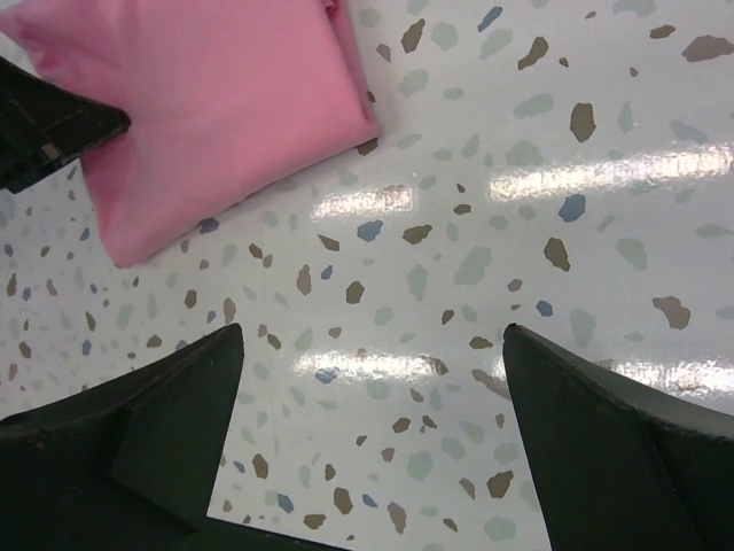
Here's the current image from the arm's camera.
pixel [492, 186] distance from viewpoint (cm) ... 26
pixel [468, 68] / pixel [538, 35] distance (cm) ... 4
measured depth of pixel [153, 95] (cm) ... 33
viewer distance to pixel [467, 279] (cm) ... 27
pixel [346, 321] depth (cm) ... 30
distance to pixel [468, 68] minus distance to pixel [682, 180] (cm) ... 4
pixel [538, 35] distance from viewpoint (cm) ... 24
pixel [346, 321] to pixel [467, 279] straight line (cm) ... 9
